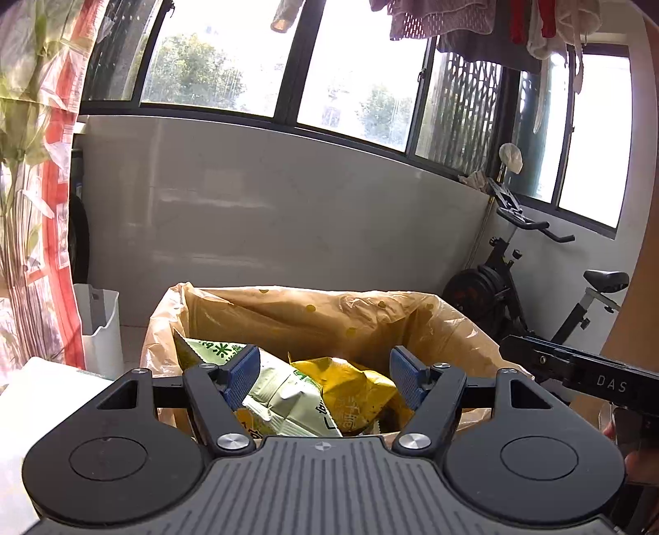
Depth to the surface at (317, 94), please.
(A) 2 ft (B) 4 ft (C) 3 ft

B

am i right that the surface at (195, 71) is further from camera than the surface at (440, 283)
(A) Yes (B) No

B

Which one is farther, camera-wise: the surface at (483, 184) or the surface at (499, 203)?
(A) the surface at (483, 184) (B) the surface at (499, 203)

A

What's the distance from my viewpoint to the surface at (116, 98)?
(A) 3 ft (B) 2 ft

A

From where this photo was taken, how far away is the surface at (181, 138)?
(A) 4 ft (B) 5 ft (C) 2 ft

A

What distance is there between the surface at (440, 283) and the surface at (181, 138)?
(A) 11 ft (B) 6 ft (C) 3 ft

B

